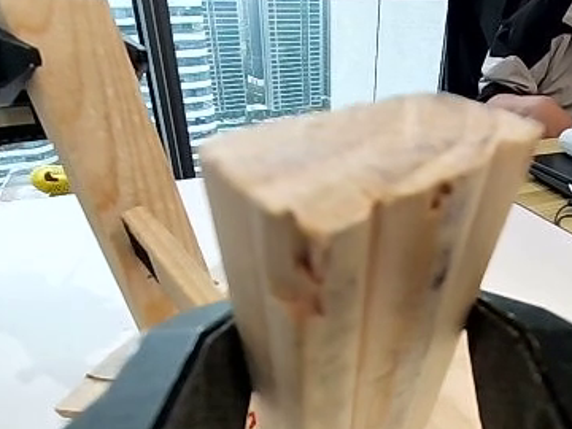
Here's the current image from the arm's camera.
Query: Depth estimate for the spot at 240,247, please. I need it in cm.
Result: 6.9 cm
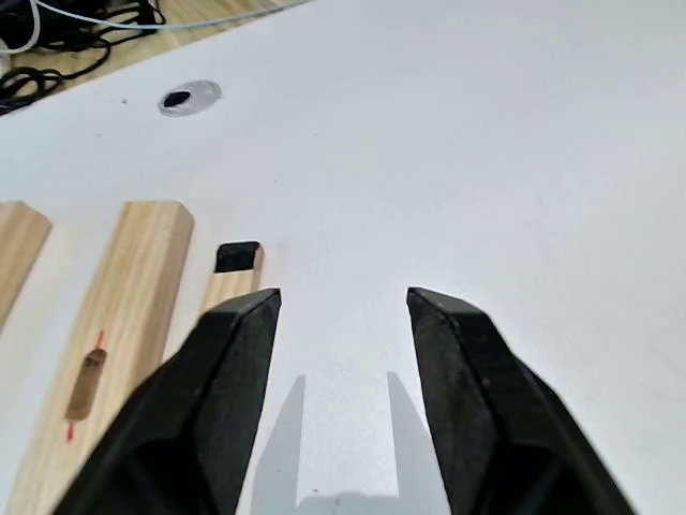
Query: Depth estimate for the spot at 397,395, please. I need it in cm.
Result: 13.4 cm
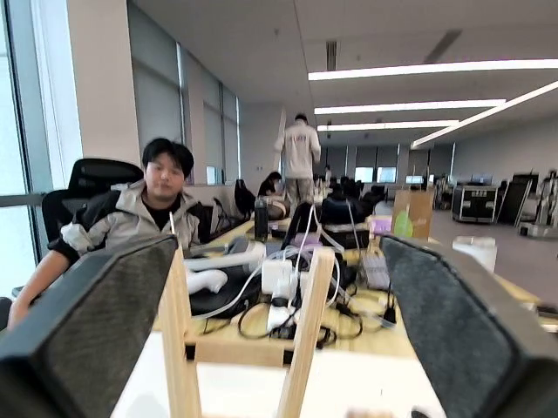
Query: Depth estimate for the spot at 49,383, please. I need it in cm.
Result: 4.7 cm
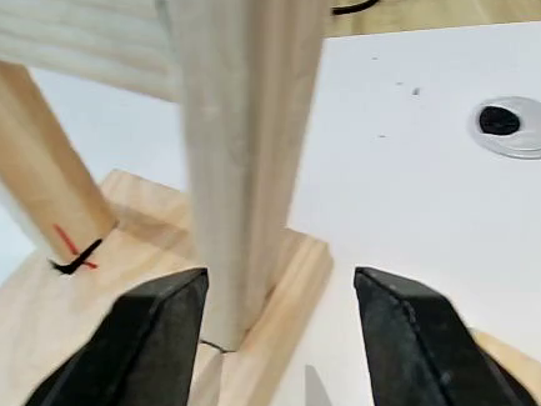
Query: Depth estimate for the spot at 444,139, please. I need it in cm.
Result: 24.6 cm
